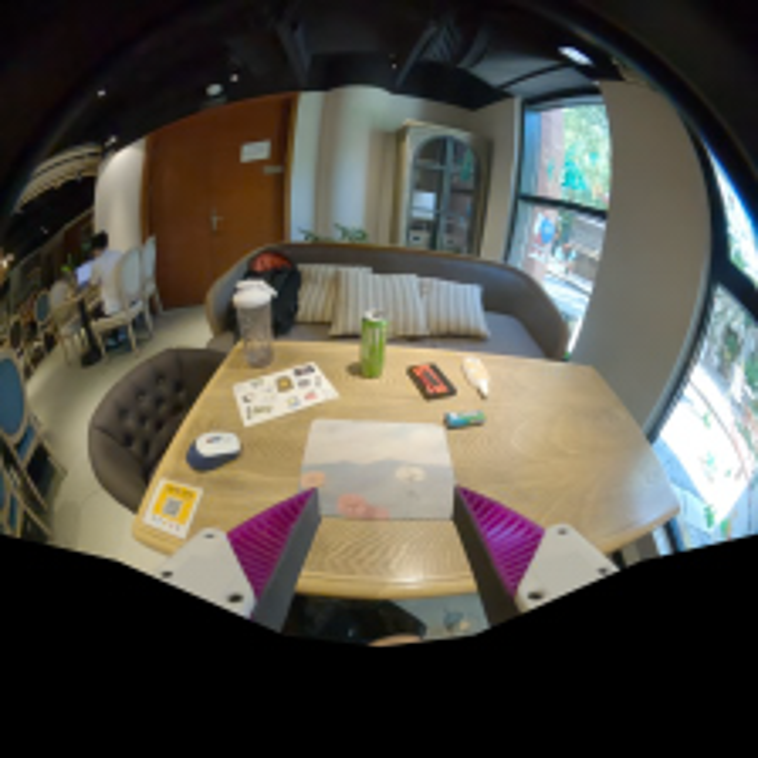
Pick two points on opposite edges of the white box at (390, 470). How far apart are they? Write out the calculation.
True size ≈ 25.7 cm
Edge pixels: (302, 470), (451, 470)
Apparent size = 451 - 302 = 149 px
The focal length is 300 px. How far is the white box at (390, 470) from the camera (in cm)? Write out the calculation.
Depth = focal length × true size / apparent size = 300 × 25.7 / 149 = 51.7 cm
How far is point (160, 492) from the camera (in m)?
0.384
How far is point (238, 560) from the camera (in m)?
0.080
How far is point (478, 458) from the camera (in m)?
0.519
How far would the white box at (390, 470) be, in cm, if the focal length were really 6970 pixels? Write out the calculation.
Depth = focal length × true size / apparent size = 6970 × 25.7 / 149 = 1202.2 cm
